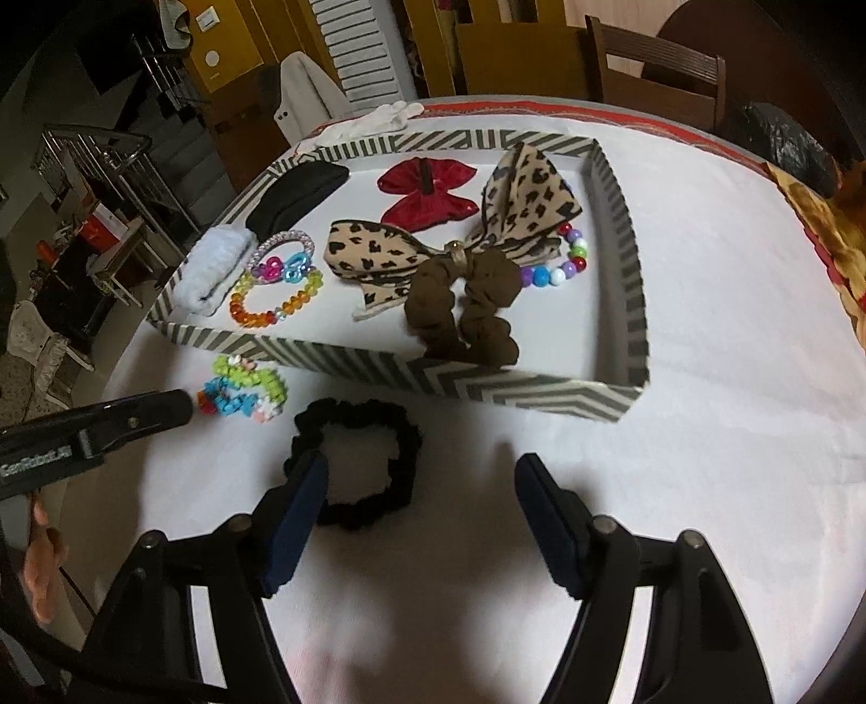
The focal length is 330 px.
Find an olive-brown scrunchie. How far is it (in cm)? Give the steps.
Position in the image: (494, 284)
Endpoints: (405, 303), (498, 308)
Apparent size = sqrt((498 - 405)**2 + (308 - 303)**2) = 93 px
True size ~ 4.5 cm
Depth = focal length * true size / apparent size = 330 * 4.5 / 93 = 16.0 cm
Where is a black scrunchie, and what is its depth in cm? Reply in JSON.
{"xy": [359, 514], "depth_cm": 12.8}
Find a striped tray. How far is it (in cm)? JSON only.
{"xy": [518, 387], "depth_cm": 12.3}
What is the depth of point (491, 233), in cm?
16.0
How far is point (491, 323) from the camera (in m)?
0.15
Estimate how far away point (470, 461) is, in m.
0.14
